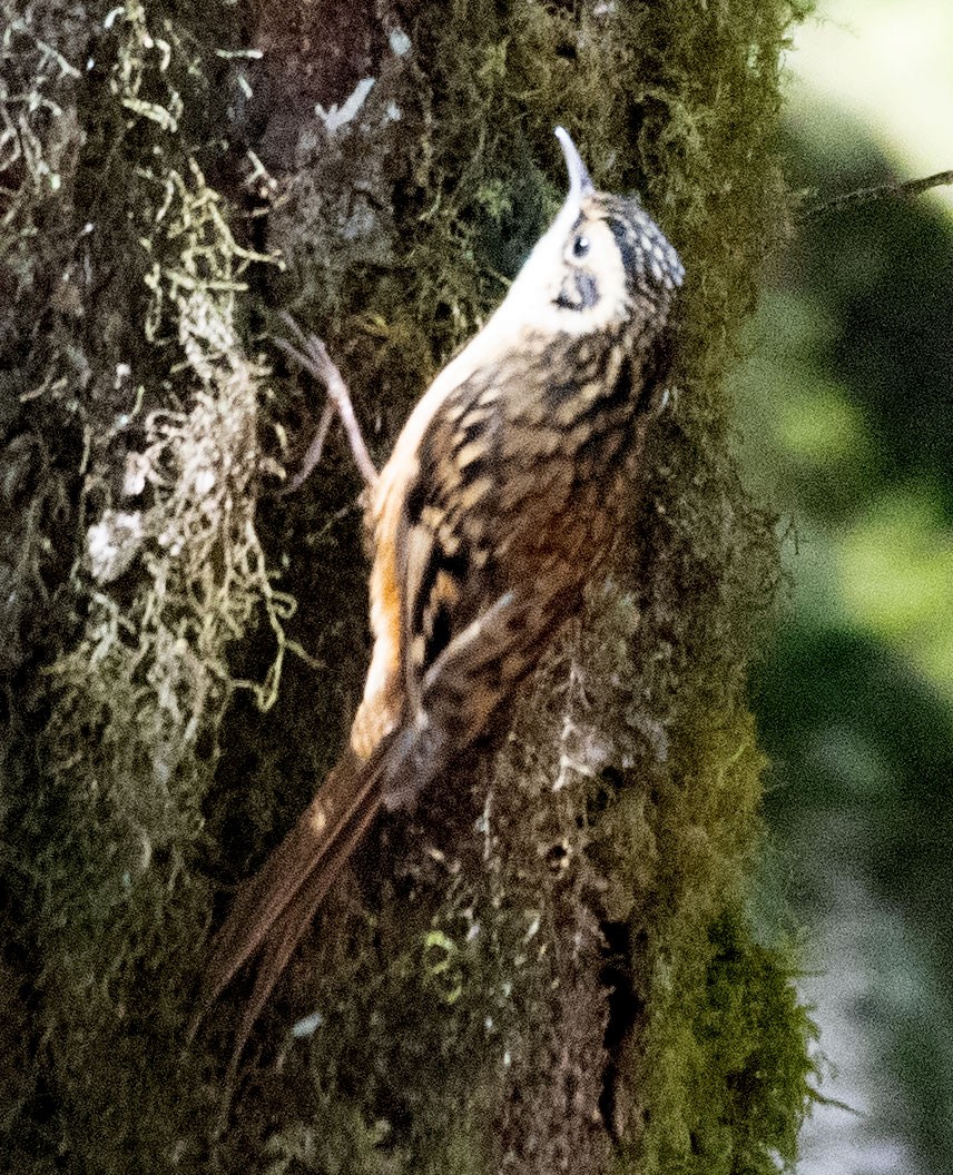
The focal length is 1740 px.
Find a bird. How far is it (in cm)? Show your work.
Position in the image: (482, 543)
Endpoints: (235, 1065), (637, 205)
Size in pixels = √((637 - 235)² + (1065 - 205)²) = 949 px
Actual size ≈ 12.3 cm
Distance from the camera = focal length × actual size / size in pixels = 1740 × 12.3 / 949 = 22.6 cm
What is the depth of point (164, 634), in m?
0.219
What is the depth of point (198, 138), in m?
0.216
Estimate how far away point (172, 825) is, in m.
0.221
